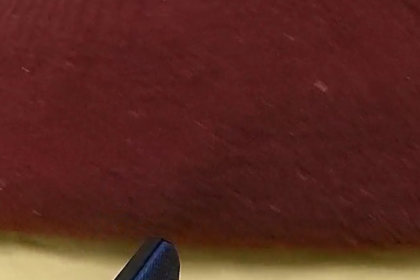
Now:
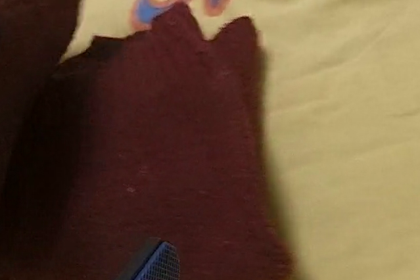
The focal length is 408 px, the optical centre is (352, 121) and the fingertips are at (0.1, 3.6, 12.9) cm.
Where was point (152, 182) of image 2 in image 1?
[355, 80]
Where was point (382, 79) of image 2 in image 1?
out of view
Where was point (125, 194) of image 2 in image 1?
[312, 92]
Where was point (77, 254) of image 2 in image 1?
[224, 176]
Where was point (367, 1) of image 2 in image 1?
out of view
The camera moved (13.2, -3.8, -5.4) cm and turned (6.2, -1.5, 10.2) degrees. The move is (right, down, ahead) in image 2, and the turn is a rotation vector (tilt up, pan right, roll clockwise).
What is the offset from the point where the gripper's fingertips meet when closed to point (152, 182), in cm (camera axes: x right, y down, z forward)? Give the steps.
Same point in image 1: (355, 80)
Lens distortion: too large to triangulate
Depth by eye ≈ 24.3 cm
Right of the camera ≈ -13.2 cm
Down from the camera ≈ 4.0 cm
From the fingertips = (right, down, depth) - fingertips = (-13.2, 4.0, 24.3) - (0.1, 3.6, 12.9) = (-13.3, 0.4, 11.4) cm
Would the fingertips close on that exact spot? no
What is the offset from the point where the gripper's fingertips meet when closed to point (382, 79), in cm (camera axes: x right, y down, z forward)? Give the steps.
Same point in image 1: out of view, so can't triangulate
Depth by eye ≈ 29.3 cm
Right of the camera = (x - centre x) * depth / focal length = (382 - 352) * 29.3 / 408 = 2.2 cm
Down from the camera = (y - centre y) * depth / focal length = (79 - 121) * 29.3 / 408 = -3.0 cm
From the fingertips = (right, down, depth) - fingertips = (2.2, -3.0, 29.3) - (0.1, 3.6, 12.9) = (2.1, -6.6, 16.4) cm
Would the fingertips close on that exact spot? no
